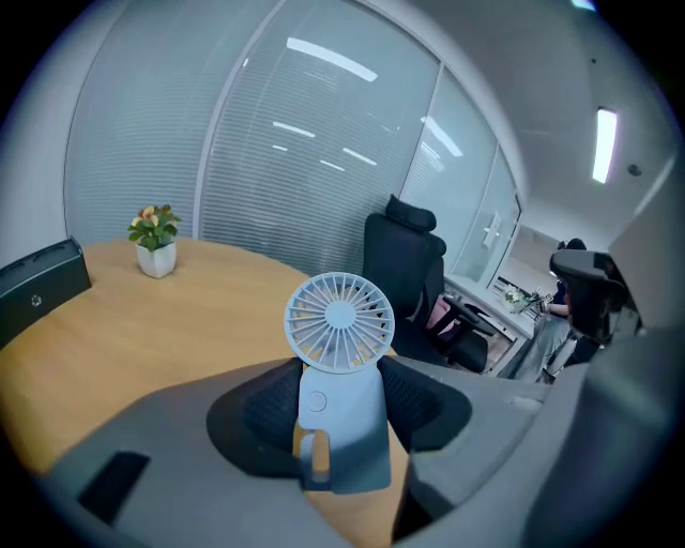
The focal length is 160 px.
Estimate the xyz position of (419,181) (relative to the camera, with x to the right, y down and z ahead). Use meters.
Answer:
(0.534, -0.653, 0.977)

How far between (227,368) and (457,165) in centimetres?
174.5

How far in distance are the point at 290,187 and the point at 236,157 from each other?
0.996ft

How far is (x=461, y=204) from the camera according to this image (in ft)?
4.094

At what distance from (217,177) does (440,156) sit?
1.429m

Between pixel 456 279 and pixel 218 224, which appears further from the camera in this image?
pixel 456 279

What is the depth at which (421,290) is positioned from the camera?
99.7cm

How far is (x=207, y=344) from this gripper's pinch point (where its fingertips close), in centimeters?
21.9

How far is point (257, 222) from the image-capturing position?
2.468ft

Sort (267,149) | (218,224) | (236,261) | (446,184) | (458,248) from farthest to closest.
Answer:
(458,248)
(446,184)
(218,224)
(267,149)
(236,261)

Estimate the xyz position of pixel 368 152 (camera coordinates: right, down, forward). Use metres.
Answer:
(0.148, -0.694, 0.782)

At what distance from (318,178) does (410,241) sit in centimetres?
63.4

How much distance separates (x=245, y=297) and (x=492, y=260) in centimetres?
327.7

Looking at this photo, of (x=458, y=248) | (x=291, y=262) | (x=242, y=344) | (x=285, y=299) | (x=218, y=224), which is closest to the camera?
(x=242, y=344)

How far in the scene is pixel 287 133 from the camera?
604mm

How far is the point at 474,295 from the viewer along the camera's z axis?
1084 mm

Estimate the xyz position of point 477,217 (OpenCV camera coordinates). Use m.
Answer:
(1.513, -0.639, 1.444)

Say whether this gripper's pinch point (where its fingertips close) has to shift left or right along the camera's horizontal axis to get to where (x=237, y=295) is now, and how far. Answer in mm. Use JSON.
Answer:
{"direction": "left", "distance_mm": 228}

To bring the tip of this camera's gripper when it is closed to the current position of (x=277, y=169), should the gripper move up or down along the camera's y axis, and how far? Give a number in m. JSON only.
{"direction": "up", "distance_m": 0.565}

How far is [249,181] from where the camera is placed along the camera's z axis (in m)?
0.651

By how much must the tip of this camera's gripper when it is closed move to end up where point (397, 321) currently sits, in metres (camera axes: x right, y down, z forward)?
(0.335, 0.239, 0.848)

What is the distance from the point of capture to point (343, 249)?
3.322 feet

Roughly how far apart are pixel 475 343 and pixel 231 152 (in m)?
1.907

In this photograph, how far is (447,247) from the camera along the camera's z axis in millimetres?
1426

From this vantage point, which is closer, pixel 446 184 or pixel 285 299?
pixel 285 299

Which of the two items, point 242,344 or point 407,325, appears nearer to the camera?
point 242,344

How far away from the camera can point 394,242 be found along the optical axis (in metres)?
0.893
